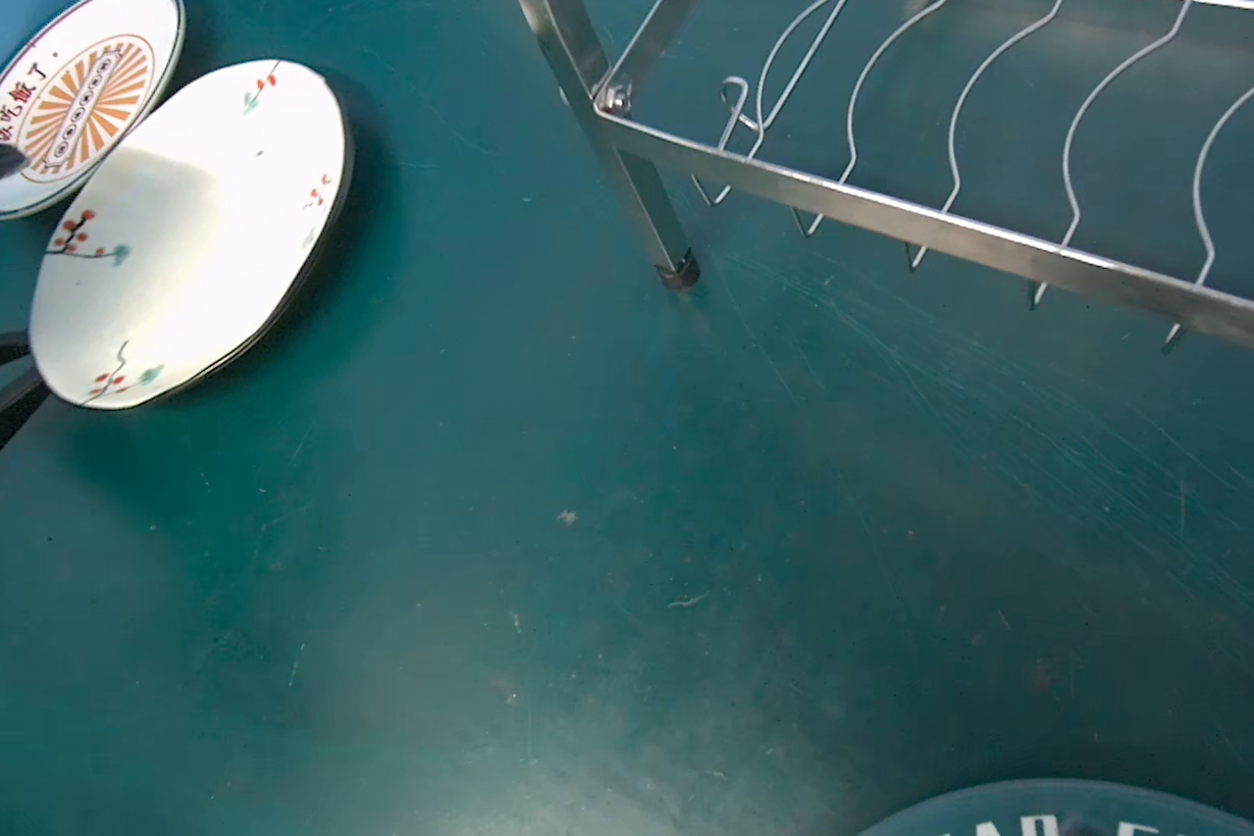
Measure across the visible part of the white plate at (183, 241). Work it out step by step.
Actual size ~ 20.3 cm
Edge pixels: (68, 401), (313, 71)
Apparent size = sqrt((313 - 68)**2 + (401 - 71)**2) = 411 px
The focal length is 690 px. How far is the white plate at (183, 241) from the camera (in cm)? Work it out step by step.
Depth = focal length * actual size / apparent size = 690 * 20.3 / 411 = 34.1 cm
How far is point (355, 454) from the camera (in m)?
0.302
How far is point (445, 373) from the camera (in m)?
0.301
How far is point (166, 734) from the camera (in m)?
0.284
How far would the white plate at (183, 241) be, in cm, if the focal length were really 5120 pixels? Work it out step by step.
Depth = focal length * actual size / apparent size = 5120 * 20.3 / 411 = 252.9 cm
